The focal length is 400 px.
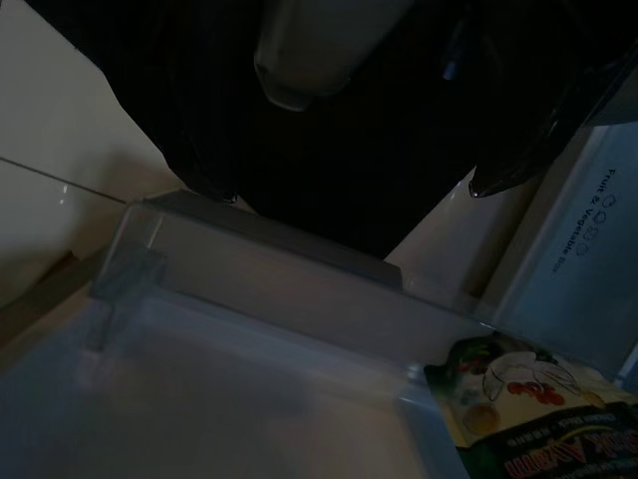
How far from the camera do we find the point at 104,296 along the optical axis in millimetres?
238

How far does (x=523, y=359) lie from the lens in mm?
330

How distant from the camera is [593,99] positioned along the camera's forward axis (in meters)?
0.070

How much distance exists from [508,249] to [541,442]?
47.6 centimetres

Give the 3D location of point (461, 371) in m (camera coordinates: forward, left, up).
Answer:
(0.343, -0.123, -0.107)

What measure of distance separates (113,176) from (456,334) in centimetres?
54.0

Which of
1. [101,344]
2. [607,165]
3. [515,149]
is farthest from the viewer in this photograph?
[607,165]

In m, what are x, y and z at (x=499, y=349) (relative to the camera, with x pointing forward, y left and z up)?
(0.342, -0.157, -0.088)

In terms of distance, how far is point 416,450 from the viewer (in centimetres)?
31.1

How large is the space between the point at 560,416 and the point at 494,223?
472 millimetres

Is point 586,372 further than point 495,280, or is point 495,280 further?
point 495,280

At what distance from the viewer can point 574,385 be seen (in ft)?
1.004

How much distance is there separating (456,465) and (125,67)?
34.3 cm

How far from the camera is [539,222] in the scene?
0.643m

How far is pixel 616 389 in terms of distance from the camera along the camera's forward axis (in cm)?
31.3

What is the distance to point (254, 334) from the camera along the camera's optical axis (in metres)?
0.344

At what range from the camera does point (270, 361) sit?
13.49 inches

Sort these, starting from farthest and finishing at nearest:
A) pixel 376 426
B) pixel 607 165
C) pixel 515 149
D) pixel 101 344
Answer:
pixel 607 165 → pixel 376 426 → pixel 101 344 → pixel 515 149

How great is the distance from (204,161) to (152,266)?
248 millimetres

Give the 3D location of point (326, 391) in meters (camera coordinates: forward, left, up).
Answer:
(0.341, -0.007, -0.123)

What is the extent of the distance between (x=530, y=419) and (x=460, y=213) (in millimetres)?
456

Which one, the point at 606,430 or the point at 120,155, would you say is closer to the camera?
the point at 606,430

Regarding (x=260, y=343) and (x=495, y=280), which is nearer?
(x=260, y=343)
